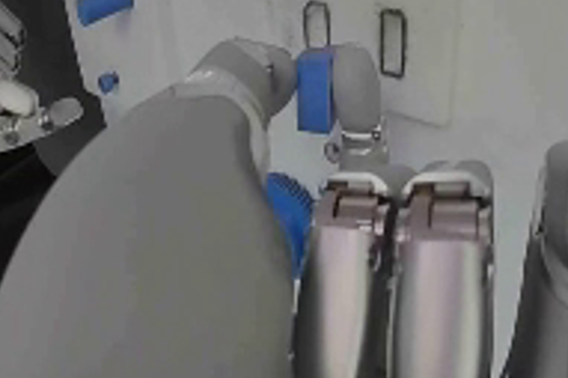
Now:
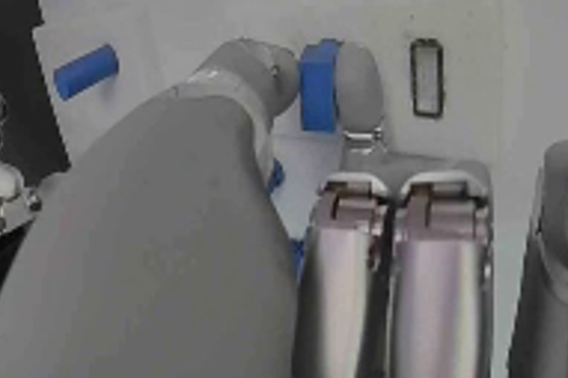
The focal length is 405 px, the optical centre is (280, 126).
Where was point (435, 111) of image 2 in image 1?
[398, 72]
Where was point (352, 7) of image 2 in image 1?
out of view
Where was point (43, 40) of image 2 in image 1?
out of view
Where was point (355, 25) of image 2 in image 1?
out of view
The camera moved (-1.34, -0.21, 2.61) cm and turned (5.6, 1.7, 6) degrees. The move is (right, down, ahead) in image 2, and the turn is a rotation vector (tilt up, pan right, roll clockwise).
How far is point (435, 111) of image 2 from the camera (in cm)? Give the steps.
Same point in image 1: (398, 72)
Lens distortion: too large to triangulate
Estimated depth ~ 14.2 cm
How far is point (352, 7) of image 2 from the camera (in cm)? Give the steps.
Same point in image 1: out of view, so can't triangulate
Estimated depth ~ 14.7 cm
